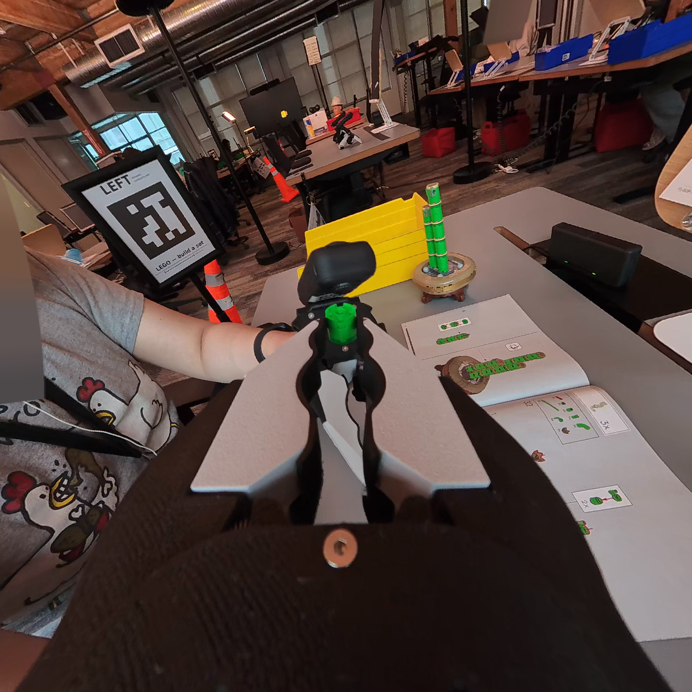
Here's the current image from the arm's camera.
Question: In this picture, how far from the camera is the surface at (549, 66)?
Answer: I'd estimate 207 cm.

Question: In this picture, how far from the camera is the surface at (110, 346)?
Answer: I'd estimate 42 cm.

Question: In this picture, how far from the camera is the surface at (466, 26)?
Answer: I'd estimate 233 cm.

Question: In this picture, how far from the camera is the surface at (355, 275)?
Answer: I'd estimate 19 cm.

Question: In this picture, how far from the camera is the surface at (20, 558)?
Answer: I'd estimate 26 cm.

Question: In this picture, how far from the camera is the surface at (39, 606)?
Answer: I'd estimate 28 cm.

